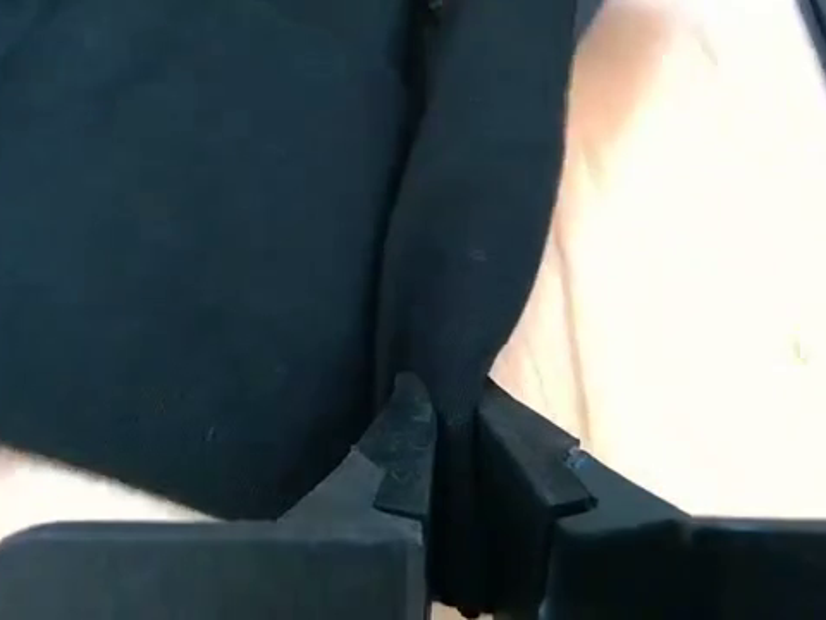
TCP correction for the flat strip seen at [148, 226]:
left: 5.8 centimetres, up: 3.5 centimetres
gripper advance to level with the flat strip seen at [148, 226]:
1.1 centimetres
